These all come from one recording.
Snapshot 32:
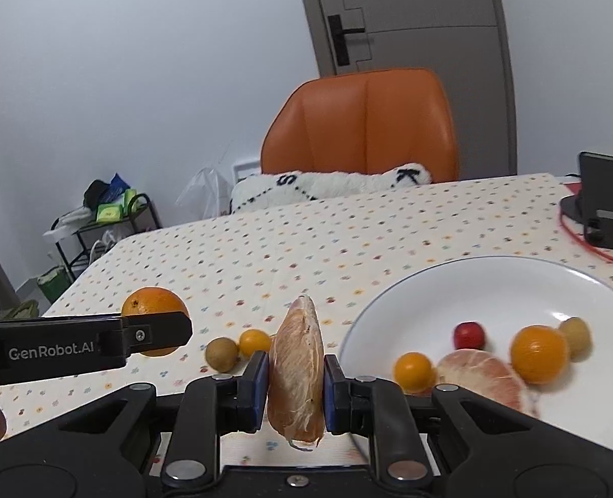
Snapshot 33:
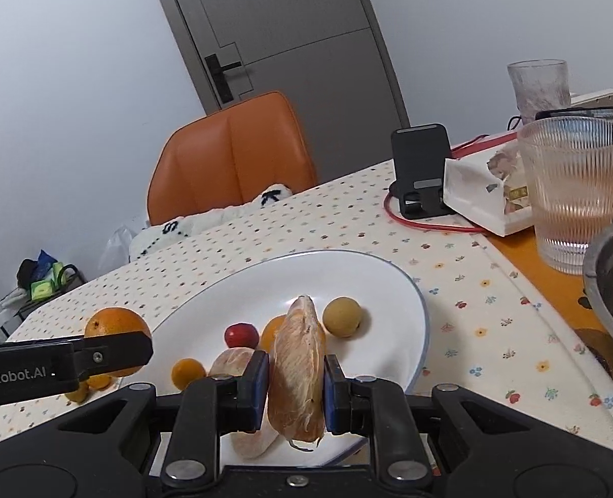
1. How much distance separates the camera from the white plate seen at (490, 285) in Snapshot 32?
0.260 metres
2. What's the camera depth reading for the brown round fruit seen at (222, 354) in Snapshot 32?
0.270 metres
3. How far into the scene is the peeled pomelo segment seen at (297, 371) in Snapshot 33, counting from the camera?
0.120 metres
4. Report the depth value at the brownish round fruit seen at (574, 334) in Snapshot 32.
0.194 metres
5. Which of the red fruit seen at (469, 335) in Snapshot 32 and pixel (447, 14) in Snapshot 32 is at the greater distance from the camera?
Pixel (447, 14) in Snapshot 32
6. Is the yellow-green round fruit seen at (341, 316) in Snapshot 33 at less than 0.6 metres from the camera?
Yes
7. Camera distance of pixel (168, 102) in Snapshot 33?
1.588 metres
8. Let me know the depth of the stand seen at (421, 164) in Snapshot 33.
0.393 metres
